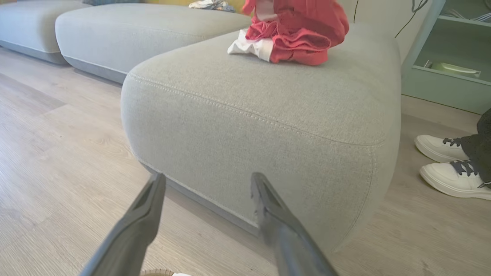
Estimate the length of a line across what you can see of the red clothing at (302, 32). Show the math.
Real span: about 17.4 cm
Edges: (247, 32), (347, 32)
Span in the image = 347 - 247 = 100 px
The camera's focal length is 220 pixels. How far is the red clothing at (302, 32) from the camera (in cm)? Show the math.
Distance from the camera = focal length * real span / span in the image = 220 * 17.4 / 100 = 38.3 cm
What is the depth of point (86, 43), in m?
1.179
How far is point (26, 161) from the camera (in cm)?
74.9
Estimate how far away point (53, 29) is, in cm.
135.1
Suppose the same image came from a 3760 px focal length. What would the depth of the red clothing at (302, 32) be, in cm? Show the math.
Distance from the camera = focal length * real span / span in the image = 3760 * 17.4 / 100 = 654.2 cm
